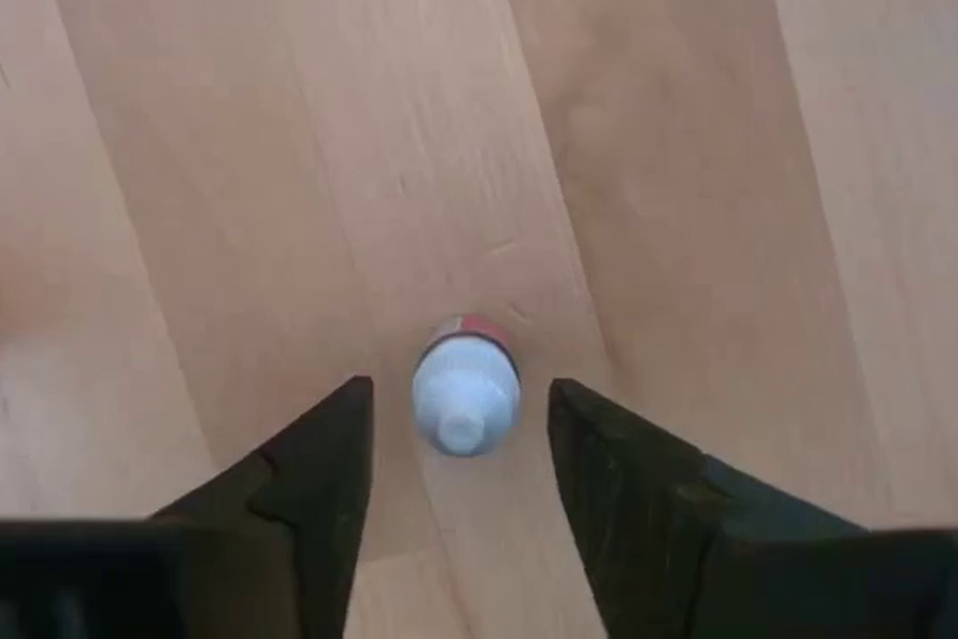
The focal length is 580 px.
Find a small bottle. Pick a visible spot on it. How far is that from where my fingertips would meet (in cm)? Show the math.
Where the fingertips would meet: pixel (466, 416), depth ~ 10.9 cm
Small bottle: pixel (467, 378), depth ~ 9.0 cm
Forward = object depth - fingertip depth = 9.0 - 10.9 = -1.9 cm
Right of the fingertips ~ -0.2 cm
Down from the fingertips ~ -0.9 cm
Straight-line distance = sqrt(forward**2 + right**2 + down**2) = sqrt((-1.9)**2 + (-0.2)**2 + (-0.9)**2) = 2.1 cm
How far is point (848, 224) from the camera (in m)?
0.116
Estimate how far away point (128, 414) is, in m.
0.140
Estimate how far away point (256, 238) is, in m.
0.131
